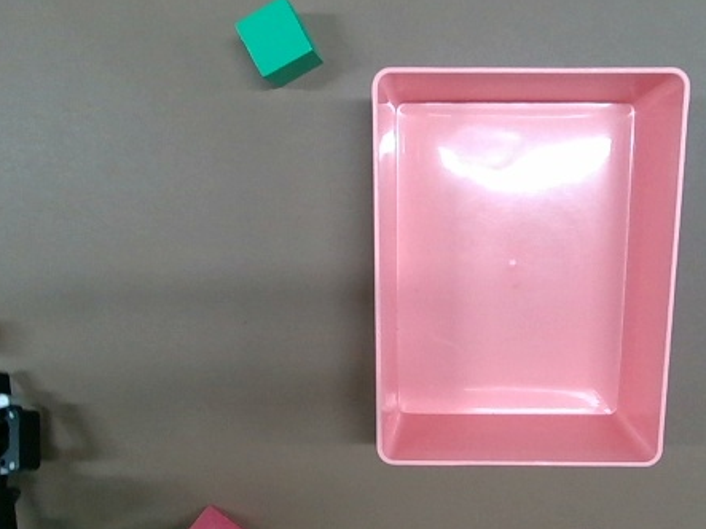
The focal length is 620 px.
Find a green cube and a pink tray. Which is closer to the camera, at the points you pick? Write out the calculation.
Green cube: at (274, 37), depth ≈ 50.8 cm
Pink tray: at (529, 180), depth ≈ 57.2 cm
Depths: 50.8 < 57.2
Closer: green cube
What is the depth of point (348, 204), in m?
0.58
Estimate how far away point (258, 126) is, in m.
0.57
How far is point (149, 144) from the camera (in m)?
0.57
